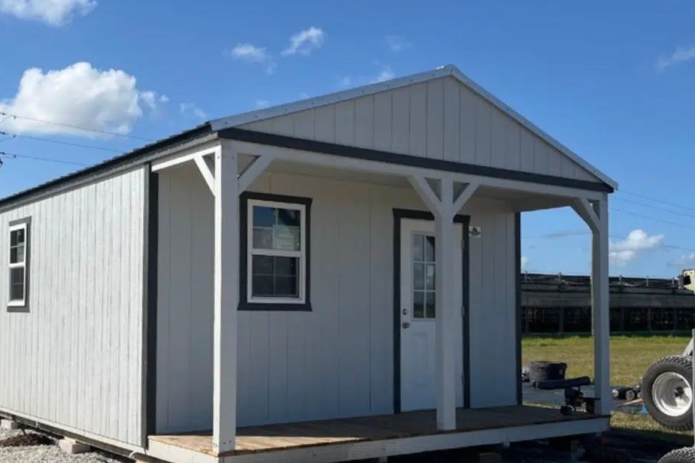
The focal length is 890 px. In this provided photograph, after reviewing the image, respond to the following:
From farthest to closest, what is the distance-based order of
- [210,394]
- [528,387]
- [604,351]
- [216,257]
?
1. [528,387]
2. [604,351]
3. [210,394]
4. [216,257]

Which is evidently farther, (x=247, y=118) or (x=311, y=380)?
(x=311, y=380)

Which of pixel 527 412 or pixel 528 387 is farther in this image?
pixel 528 387

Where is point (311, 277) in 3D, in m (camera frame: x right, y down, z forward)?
(-0.33, 0.42, 8.10)

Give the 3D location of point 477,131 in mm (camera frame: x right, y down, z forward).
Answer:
(1156, -893, 8059)

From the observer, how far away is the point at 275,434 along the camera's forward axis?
698cm

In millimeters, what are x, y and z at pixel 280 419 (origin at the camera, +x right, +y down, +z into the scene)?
(-597, 1664, 7811)

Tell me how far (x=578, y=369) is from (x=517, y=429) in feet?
30.0

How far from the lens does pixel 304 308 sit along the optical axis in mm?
8005

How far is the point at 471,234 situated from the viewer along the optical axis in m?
9.46

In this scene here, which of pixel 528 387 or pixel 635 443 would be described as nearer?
pixel 635 443

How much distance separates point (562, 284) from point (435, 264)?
1897 centimetres

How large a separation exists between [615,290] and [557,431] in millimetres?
20800

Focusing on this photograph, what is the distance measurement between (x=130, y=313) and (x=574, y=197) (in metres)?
4.45

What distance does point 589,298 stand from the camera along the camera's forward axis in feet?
86.7

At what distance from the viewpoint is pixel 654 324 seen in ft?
96.5

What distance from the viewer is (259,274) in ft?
25.6

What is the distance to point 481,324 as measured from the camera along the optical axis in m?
9.49

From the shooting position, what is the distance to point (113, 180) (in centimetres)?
772

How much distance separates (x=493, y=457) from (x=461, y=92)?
3.19 meters

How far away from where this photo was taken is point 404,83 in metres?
7.53

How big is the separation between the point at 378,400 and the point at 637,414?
4602 mm

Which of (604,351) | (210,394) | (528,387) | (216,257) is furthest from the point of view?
(528,387)
